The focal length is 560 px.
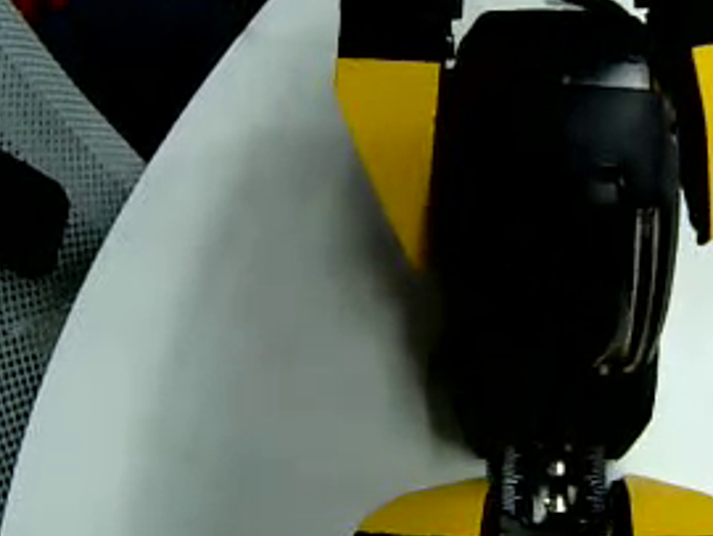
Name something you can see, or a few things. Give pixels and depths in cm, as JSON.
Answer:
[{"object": "hook", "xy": [555, 487], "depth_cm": 11.1}]

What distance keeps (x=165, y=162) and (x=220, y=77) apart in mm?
69

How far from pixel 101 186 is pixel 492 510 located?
235 millimetres

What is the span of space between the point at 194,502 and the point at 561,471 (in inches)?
3.95

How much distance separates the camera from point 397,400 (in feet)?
0.491

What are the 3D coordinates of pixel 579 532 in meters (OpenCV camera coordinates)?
(0.044, 0.060, 0.107)

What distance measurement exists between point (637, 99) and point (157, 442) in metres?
0.159

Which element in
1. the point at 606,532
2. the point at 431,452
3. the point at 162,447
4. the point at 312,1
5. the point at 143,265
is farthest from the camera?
the point at 312,1

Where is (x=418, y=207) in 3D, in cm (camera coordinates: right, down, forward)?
(1.3, -1.3, 11.8)

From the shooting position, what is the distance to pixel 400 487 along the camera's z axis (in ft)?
0.441

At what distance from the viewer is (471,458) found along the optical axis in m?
0.134

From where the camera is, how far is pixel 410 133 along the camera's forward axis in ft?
0.358

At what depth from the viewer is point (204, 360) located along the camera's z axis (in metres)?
0.174

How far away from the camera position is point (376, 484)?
13.7 cm

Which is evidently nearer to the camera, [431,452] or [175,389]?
[431,452]

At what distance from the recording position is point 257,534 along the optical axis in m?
0.137

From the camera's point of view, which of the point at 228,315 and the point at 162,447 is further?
the point at 228,315

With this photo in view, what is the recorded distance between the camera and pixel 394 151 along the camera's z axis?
11.2 centimetres
